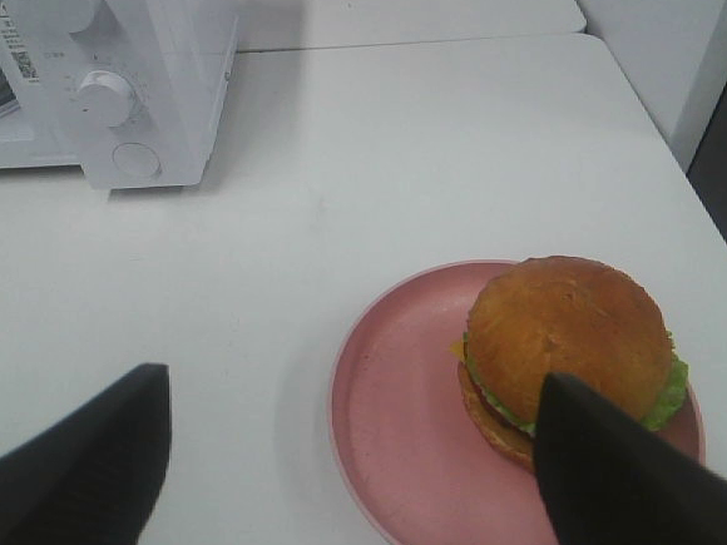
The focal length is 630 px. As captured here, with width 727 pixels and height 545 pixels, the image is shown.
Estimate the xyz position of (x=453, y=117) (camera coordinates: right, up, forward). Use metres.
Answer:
(0.085, 0.148, 0.594)

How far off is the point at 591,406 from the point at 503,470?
0.27 meters

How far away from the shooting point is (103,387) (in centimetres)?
41.5

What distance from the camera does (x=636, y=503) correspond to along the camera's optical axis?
8.9 centimetres

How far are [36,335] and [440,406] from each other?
0.29 meters

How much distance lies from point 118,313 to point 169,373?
0.07 m

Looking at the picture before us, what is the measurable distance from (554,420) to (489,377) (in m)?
0.21

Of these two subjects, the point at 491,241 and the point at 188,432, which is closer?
the point at 188,432

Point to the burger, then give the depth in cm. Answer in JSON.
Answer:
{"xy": [567, 353], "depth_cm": 30.3}

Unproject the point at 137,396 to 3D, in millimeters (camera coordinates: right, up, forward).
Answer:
(-36, -20, 100)

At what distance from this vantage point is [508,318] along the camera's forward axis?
0.32 meters

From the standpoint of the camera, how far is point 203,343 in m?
0.43

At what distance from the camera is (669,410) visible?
1.104 ft

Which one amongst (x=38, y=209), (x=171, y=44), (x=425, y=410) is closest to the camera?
(x=425, y=410)

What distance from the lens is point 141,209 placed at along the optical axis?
53.1 centimetres

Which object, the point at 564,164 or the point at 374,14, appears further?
the point at 374,14

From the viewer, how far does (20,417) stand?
405 millimetres

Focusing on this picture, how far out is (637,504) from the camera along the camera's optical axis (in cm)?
8.9
